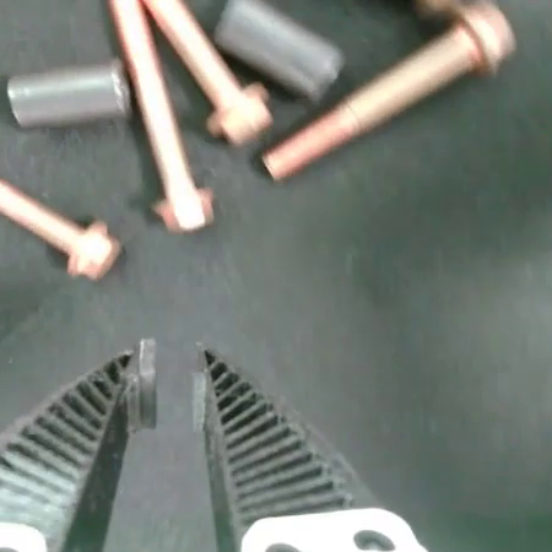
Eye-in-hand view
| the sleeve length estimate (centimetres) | 3.6 |
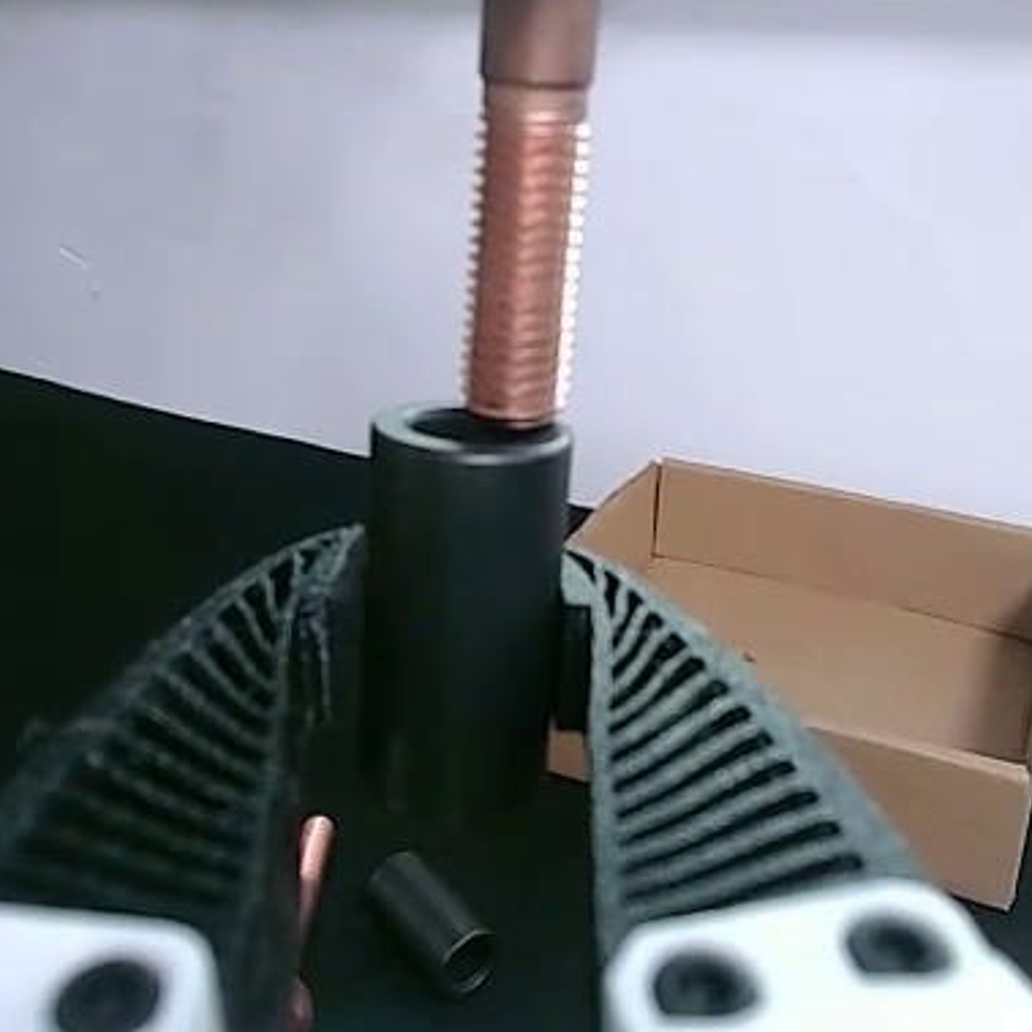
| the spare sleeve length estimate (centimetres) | 3.7 |
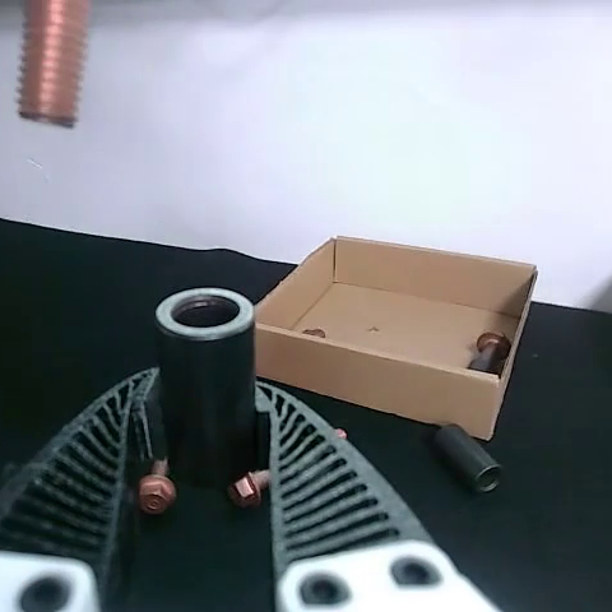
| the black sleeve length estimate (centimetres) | 4.2 |
